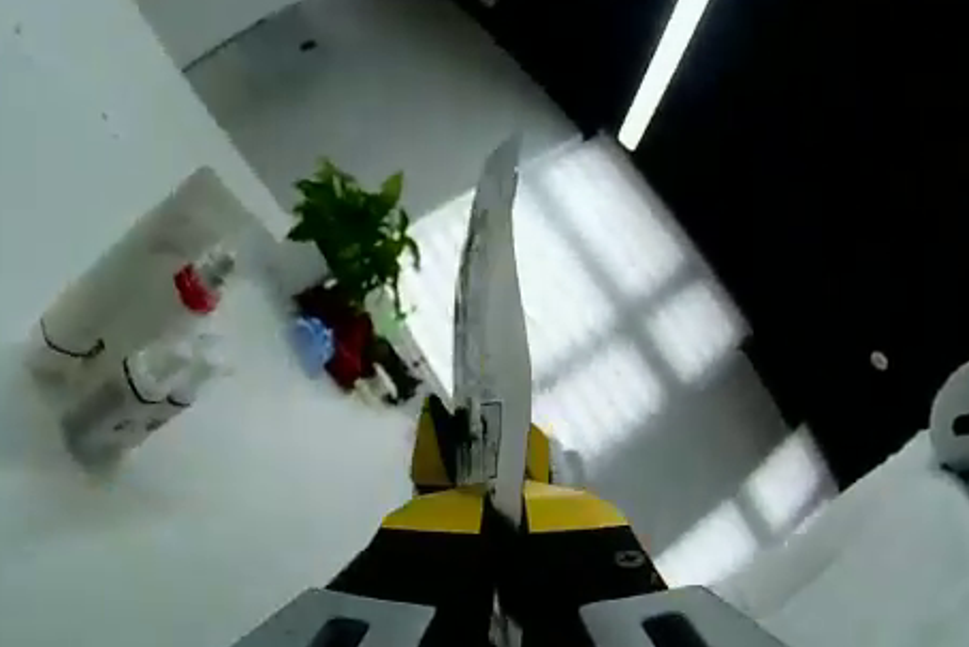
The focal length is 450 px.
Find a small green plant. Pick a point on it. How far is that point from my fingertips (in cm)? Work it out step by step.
Where the fingertips would meet: at (480, 466), depth ≈ 12.4 cm
Small green plant: at (344, 229), depth ≈ 93.6 cm
Ahead = object depth − fingertip depth = 93.6 − 12.4 = 81.2 cm
Right of the fingertips ≈ -31.1 cm
Down from the fingertips ≈ -18.5 cm
Distance = √(ahead² + right² + down²) = √(81.2² + (-31.1)² + (-18.5)²) = 88.9 cm
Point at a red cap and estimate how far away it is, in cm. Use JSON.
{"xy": [197, 297], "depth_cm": 23.8}
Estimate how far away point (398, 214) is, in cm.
112.1
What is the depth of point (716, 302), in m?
2.544
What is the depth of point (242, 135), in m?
2.514
